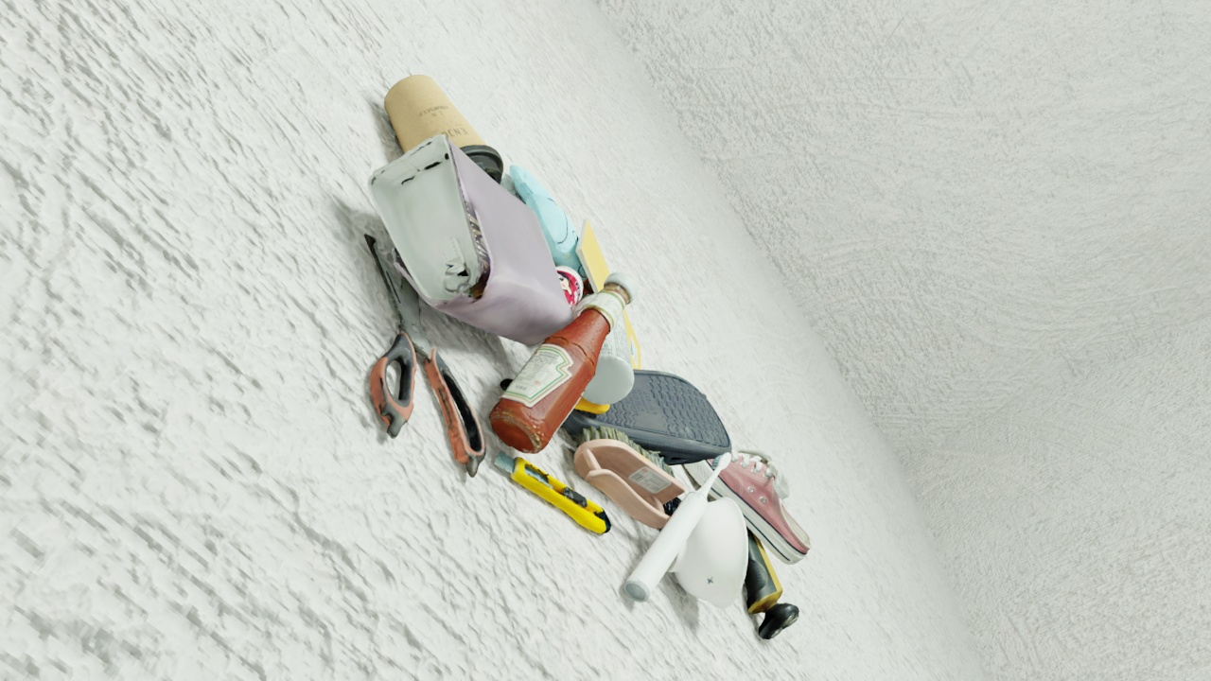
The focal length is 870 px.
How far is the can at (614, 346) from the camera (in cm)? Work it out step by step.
Edge pixels: (602, 289), (611, 404)
Physical size parallel to the image plane ≈ 12.1 cm
Size in pixels = √((611 - 602)² + (404 - 289)²) = 115 px
Distance from the camera = focal length × physical size / size in pixels = 870 × 12.1 / 115 = 91.5 cm
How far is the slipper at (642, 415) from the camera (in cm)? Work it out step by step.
Edge pixels: (574, 409), (722, 454)
Physical size parallel to the image plane ≈ 17.4 cm
Size in pixels = √((722 - 574)² + (454 - 409)²) = 155 px
Distance from the camera = focal length × physical size / size in pixels = 870 × 17.4 / 155 = 97.7 cm
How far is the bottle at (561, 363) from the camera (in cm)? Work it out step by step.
Edge pixels: (626, 278), (506, 444)
Physical size parallel to the image plane ≈ 19.0 cm
Size in pixels = √((626 - 506)² + (444 - 278)²) = 205 px
Distance from the camera = focal length × physical size / size in pixels = 870 × 19.0 / 205 = 80.6 cm
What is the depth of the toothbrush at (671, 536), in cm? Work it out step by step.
Edge pixels: (732, 455), (631, 598)
Physical size parallel to the image plane ≈ 18.1 cm
Size in pixels = √((732 - 631)² + (598 - 455)²) = 175 px
Distance from the camera = focal length × physical size / size in pixels = 870 × 18.1 / 175 = 90.0 cm
